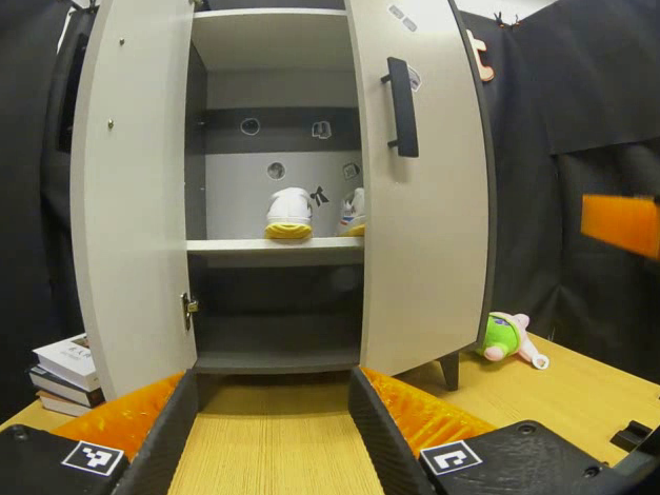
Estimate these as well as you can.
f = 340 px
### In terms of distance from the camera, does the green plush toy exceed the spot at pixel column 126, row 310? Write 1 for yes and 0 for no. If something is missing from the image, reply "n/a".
1

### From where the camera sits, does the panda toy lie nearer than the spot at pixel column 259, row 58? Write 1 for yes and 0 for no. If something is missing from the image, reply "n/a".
n/a

